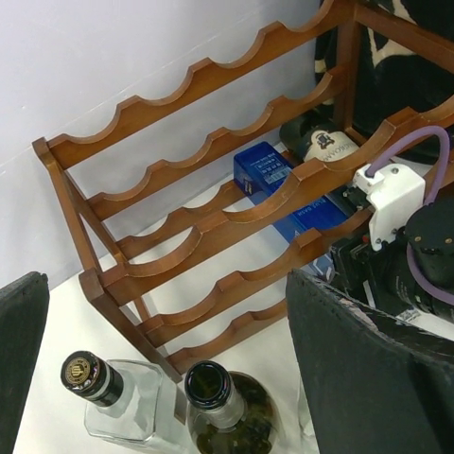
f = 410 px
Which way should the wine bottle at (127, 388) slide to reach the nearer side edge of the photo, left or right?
Left.
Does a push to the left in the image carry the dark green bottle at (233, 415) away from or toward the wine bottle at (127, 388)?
Toward.
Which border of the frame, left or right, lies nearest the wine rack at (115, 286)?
Left.
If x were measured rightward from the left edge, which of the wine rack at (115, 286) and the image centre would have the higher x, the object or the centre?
The centre.
